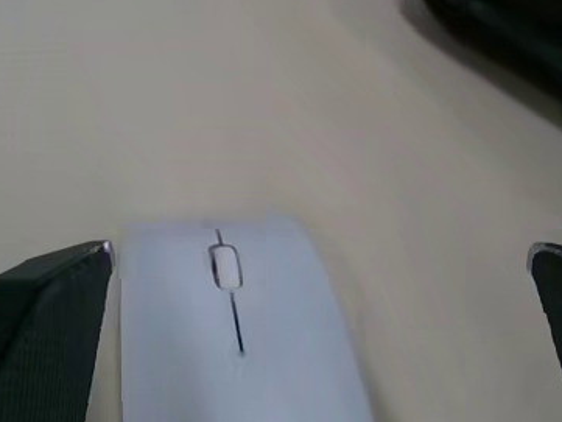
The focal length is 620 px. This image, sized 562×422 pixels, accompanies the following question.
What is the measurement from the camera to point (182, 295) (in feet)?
0.522

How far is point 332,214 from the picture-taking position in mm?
198

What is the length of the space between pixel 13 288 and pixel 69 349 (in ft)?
0.038

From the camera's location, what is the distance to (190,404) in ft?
0.456

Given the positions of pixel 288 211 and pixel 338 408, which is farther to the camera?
pixel 288 211

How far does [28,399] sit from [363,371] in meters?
0.105

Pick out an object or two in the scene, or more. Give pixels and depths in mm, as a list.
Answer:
- mouse [246,408]: 139 mm

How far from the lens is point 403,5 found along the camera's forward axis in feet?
1.034

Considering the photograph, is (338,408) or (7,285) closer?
(7,285)

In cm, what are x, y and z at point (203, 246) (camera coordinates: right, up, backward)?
(-2.2, -1.0, -17.1)

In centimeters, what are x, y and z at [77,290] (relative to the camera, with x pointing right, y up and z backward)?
(-2.8, -1.1, -8.4)

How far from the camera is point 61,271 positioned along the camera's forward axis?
0.082m

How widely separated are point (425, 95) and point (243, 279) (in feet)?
0.437

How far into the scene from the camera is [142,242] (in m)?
0.174

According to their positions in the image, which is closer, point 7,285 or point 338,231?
point 7,285

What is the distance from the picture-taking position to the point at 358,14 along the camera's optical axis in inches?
11.97

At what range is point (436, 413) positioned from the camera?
151 millimetres

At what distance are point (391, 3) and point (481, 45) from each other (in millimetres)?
59
